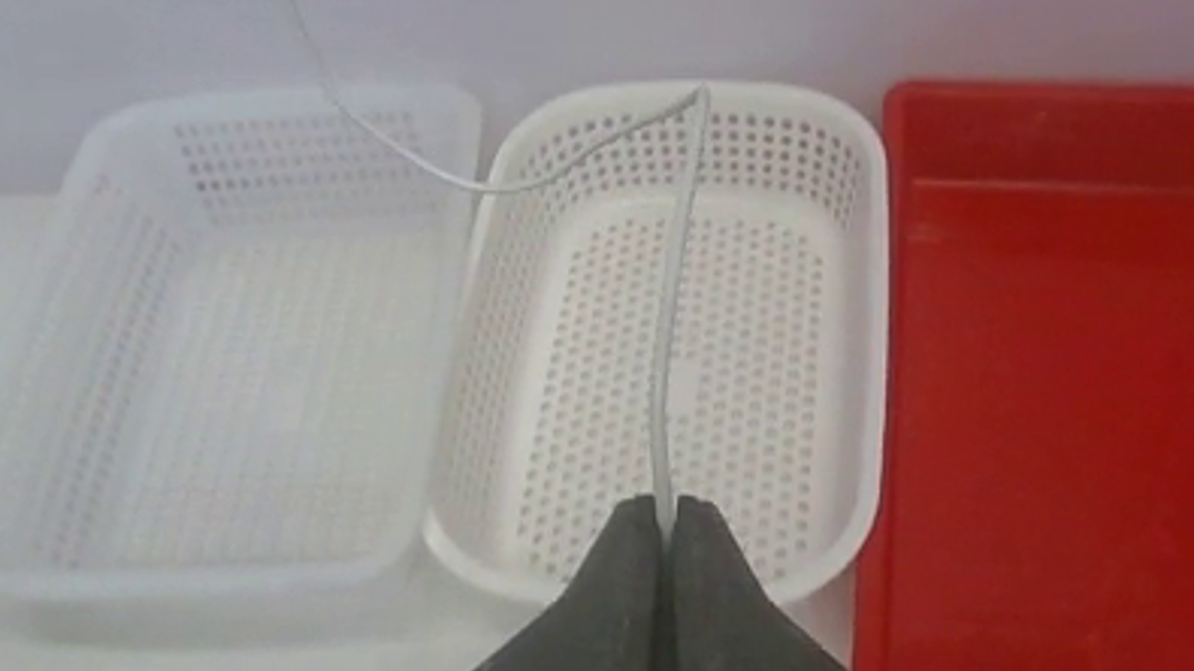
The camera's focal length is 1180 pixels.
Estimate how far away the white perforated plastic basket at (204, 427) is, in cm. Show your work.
True size ≈ 35.0 cm
Opposite edges: (153, 628), (279, 92)
Size in pixels = √((279 - 153)² + (628 - 92)²) = 551 px
Distance from the camera = focal length · true size / size in pixels = 1180 · 35.0 / 551 = 75.0 cm
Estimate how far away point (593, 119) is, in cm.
77.1
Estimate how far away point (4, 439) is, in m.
0.659
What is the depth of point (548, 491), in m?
0.698
